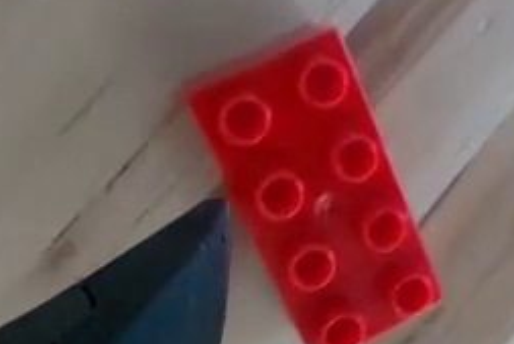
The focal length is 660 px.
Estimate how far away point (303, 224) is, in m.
0.130
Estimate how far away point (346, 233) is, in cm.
13.2
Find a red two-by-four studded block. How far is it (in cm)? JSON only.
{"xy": [315, 198], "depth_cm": 12.9}
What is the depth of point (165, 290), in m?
0.074
